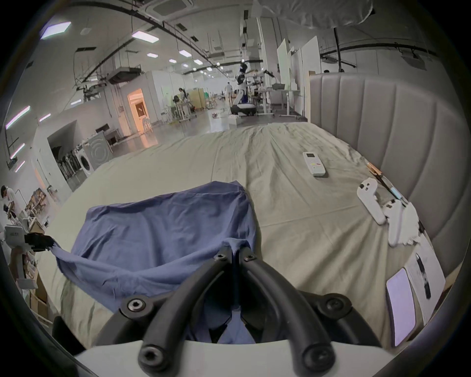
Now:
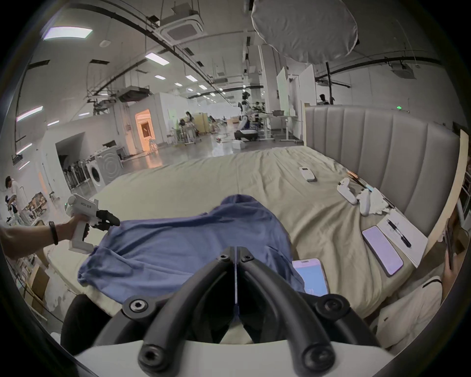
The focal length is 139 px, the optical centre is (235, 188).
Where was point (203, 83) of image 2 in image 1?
[199, 58]
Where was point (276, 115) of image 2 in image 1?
[276, 89]
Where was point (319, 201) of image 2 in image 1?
[332, 217]
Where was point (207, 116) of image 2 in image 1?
[203, 91]
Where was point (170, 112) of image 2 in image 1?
[164, 89]
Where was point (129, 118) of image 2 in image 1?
[121, 99]
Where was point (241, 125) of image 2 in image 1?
[237, 99]
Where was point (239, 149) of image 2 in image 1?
[235, 124]
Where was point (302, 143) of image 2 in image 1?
[305, 120]
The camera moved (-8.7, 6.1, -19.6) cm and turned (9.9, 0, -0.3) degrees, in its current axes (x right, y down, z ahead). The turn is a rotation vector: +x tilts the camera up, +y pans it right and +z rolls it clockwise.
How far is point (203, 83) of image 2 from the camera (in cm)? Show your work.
Match in image 1: (199, 58)
Lens distortion: too large to triangulate
Depth by eye: about 619.7 cm
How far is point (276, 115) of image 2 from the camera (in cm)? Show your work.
Match in image 1: (276, 89)
Lens distortion: too large to triangulate
Depth by eye: about 337.0 cm
